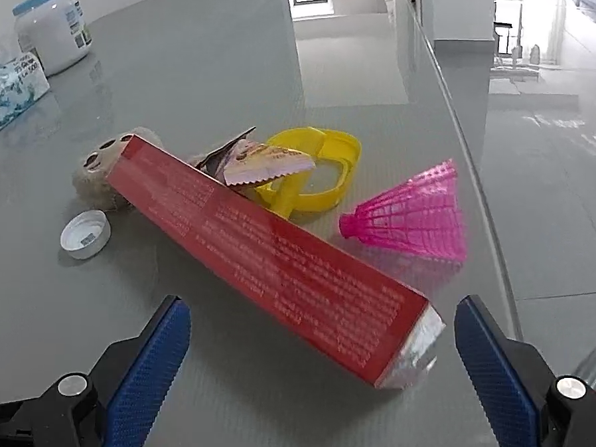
Operator: If the picture were rotated 90 degrees to the left, would the torn snack wrapper sit below or above the pink shuttlecock?
Robot: below
Operator: To move the pink shuttlecock onto the spot of the torn snack wrapper by the shortest path, which way does it go in the image, right or left?
Robot: left
